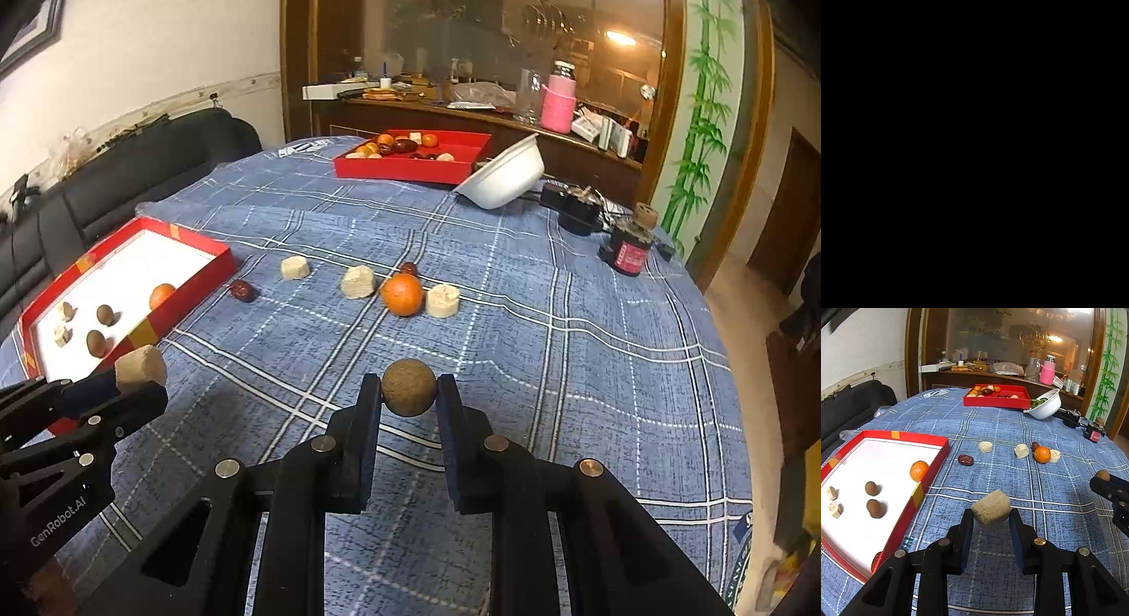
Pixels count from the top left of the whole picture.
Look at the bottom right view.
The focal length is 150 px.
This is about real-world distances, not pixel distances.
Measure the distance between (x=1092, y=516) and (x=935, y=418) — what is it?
0.44 metres

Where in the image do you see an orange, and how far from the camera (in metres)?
[919,470], 0.204 metres

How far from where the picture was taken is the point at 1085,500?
0.20m

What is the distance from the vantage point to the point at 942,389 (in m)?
0.65

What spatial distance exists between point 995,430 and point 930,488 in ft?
0.72

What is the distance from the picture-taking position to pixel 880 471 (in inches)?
9.13

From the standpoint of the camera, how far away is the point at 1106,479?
124 mm

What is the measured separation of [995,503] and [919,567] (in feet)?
0.23

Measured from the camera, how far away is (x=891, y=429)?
0.36 m

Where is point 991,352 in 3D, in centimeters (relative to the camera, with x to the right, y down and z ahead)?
(9.6, -81.4, 87.9)

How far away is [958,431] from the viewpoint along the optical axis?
353mm

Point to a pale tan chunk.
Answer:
(991, 506)

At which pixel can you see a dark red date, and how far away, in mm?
[965,460], 251 mm

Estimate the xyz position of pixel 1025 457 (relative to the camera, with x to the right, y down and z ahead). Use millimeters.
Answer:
(101, -10, 285)

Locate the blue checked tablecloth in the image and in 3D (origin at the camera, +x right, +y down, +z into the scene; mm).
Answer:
[1048,493], at (116, 49, 213)

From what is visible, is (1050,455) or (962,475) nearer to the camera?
(962,475)

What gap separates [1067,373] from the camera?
2.323 feet

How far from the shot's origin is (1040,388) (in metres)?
0.71

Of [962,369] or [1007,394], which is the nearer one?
[1007,394]

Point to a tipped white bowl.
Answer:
(1046,408)

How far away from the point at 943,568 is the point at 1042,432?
15.49 inches

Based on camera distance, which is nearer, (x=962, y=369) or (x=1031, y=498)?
(x=1031, y=498)
